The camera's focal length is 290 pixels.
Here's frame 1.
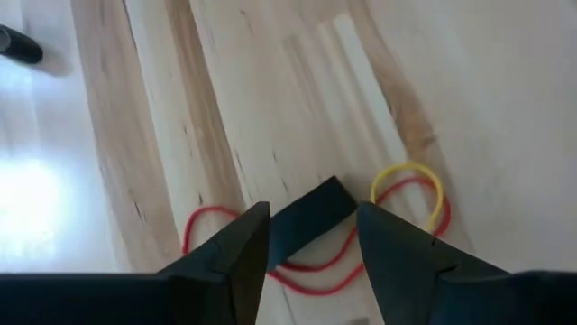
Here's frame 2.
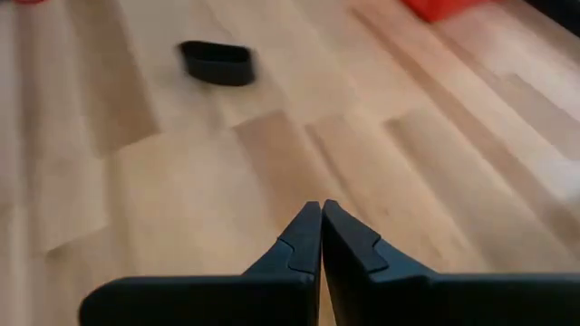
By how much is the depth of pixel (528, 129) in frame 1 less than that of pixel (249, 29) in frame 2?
111mm
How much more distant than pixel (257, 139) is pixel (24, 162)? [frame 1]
36mm
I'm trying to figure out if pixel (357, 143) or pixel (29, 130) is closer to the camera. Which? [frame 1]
Pixel (357, 143)
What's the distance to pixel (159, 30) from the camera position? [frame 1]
188mm
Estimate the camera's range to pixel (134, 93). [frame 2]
214mm
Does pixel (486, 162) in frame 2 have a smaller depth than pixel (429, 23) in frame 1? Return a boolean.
False
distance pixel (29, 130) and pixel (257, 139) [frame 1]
169mm
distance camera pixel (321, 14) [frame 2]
250mm
